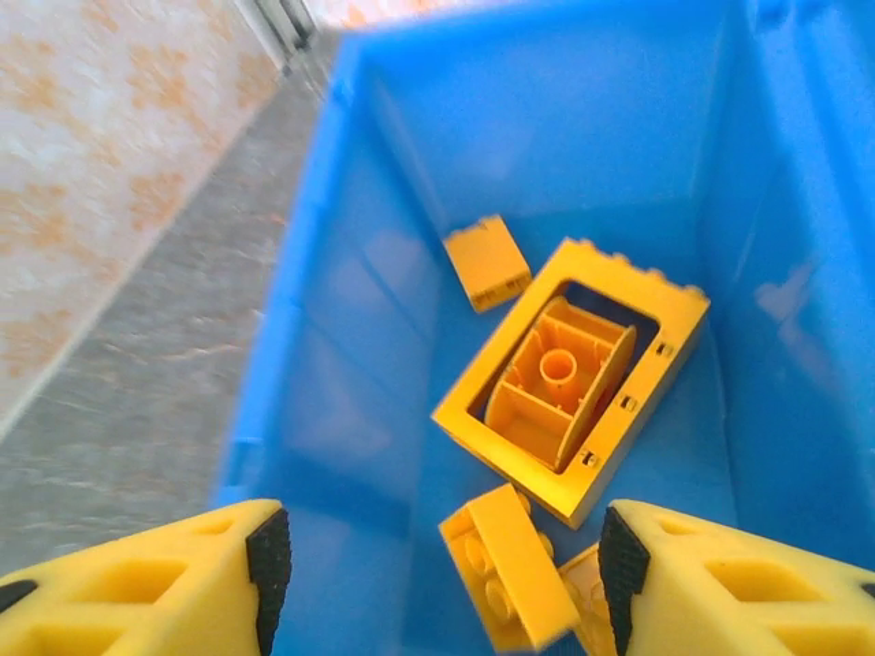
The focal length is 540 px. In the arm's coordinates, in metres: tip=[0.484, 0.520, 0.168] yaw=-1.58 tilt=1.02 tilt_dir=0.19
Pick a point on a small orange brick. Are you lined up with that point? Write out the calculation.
Small orange brick: pixel (490, 263)
Going straight down, the gripper lands at: (536, 577)
Gap right in the image ~ -0.011 m
Gap up in the image ~ 0.138 m
Image right, in the arm's axes = (cos(yaw), sin(yaw)) = (cos(-1.58), sin(-1.58)) = (-0.009, -1.000)
Image up, in the arm's axes = (-sin(yaw), cos(yaw)) = (1.000, -0.009)
Move = gap right * image right + gap up * image up = -0.011 * (-0.009, -1.000) + 0.138 * (1.000, -0.009) = (0.138, 0.010) m
New position = tip + move = (0.484, 0.520) + (0.138, 0.010) = (0.622, 0.530) m
Distance to move = sqrt(0.138**2 + 0.010**2) = 0.138 m
Lined up (within 0.02 m)? 0.138 >= 0.02, so no
